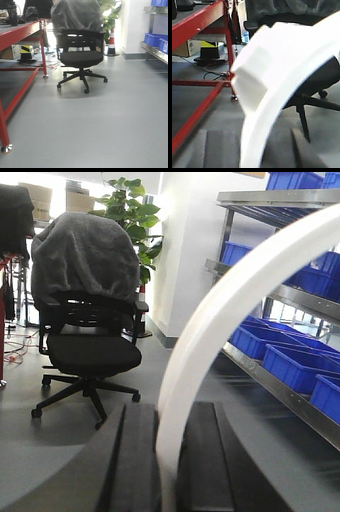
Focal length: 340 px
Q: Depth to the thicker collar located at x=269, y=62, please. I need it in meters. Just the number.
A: 0.099
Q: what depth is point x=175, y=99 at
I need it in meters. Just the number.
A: 2.614
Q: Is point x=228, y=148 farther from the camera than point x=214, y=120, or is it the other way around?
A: point x=214, y=120
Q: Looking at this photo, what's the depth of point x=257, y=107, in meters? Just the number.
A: 0.096
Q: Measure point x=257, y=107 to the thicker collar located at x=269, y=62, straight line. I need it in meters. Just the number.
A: 0.013
